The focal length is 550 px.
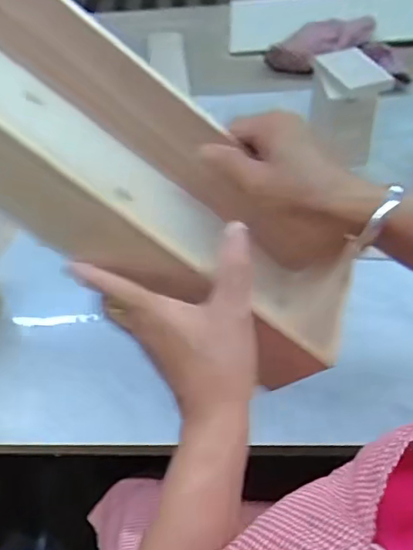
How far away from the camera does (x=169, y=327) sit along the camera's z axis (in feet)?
1.145

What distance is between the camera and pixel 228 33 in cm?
149.9

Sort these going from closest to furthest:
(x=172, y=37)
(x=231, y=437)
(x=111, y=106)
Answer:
(x=231, y=437), (x=111, y=106), (x=172, y=37)

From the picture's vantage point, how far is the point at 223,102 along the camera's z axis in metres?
1.147

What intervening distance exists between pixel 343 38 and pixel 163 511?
1.164 meters

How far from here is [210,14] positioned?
145.6 centimetres

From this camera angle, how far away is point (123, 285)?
1.221 feet

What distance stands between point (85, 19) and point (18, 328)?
447 mm

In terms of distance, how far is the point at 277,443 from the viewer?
587 millimetres

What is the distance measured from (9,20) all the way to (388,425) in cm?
52.9

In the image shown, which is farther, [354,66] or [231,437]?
[354,66]

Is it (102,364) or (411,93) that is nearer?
(102,364)

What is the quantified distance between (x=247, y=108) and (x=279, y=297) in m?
0.755

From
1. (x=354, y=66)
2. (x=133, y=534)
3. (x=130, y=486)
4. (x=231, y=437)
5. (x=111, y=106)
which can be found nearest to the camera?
(x=231, y=437)

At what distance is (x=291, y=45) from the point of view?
1211 mm

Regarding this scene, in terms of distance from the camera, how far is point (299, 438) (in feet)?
1.933

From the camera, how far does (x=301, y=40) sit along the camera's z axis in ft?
4.010

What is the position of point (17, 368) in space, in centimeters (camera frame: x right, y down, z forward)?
(-24.2, 12.0, 69.1)

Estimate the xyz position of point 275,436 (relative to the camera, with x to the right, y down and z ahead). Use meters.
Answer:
(0.076, 0.178, 0.592)

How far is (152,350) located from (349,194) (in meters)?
0.187

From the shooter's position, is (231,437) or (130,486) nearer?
(231,437)

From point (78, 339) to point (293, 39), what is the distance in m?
0.851

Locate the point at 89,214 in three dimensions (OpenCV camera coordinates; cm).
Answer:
(-7.6, -3.9, 35.6)
